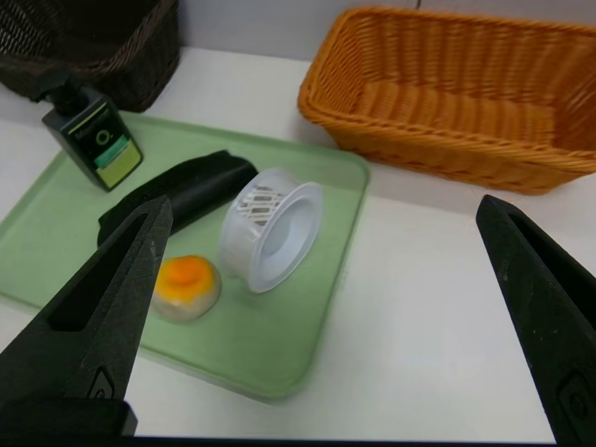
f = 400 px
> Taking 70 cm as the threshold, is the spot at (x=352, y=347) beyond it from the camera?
no
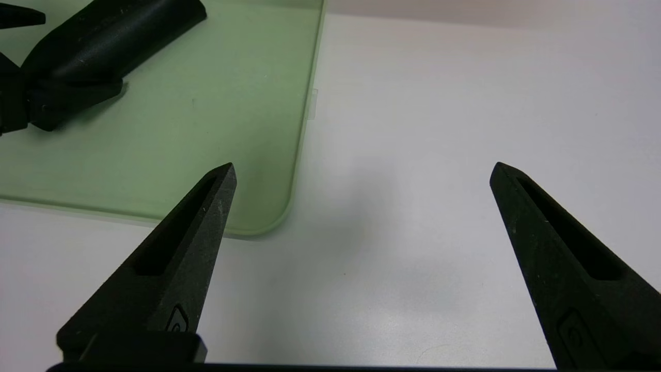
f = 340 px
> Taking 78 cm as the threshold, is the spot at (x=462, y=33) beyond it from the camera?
no
